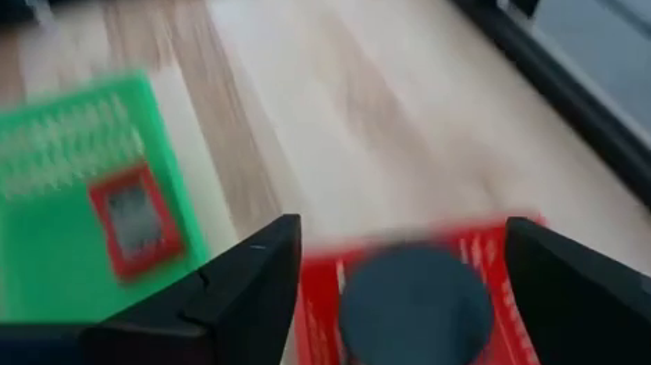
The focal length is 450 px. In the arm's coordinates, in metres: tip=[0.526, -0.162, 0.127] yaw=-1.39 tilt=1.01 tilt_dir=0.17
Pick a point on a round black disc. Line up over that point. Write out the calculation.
Round black disc: at (412, 308)
Going straight down, the gripper lands at: (394, 287)
Gap right in the image ≈ 0.006 m
Gap up in the image ≈ -0.006 m
Image right, in the arm's axes = (cos(yaw), sin(yaw)) = (cos(-1.39), sin(-1.39)) = (0.180, -0.984)
Image up, in the arm's axes = (-sin(yaw), cos(yaw)) = (0.984, 0.180)
Move = gap right × image right + gap up × image up = 0.006 × (0.180, -0.984) + (-0.006) × (0.984, 0.180) = (-0.005, -0.007) m
New position = tip + move = (0.526, -0.162) + (-0.005, -0.007) = (0.521, -0.169) m
Length of the move = √((-0.005)² + (-0.007)²) = 0.009 m
Already lined up (within 0.02 m)? 0.009 < 0.02, so yes
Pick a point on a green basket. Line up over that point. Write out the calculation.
Green basket: at (29, 206)
Going straight down, the gripper lands at: (394, 287)
Gap right in the image ≈ -0.200 m
Gap up in the image ≈ 0.082 m
Image right, in the arm's axes = (cos(yaw), sin(yaw)) = (cos(-1.39), sin(-1.39)) = (0.180, -0.984)
Image up, in the arm's axes = (-sin(yaw), cos(yaw)) = (0.984, 0.180)
Move = gap right × image right + gap up × image up = -0.200 × (0.180, -0.984) + 0.082 × (0.984, 0.180) = (0.045, 0.212) m
New position = tip + move = (0.526, -0.162) + (0.045, 0.212) = (0.571, 0.050) m
Length of the move = √(0.045² + 0.212²) = 0.217 m
Already lined up (within 0.02 m)? 0.217 ≥ 0.02, so no
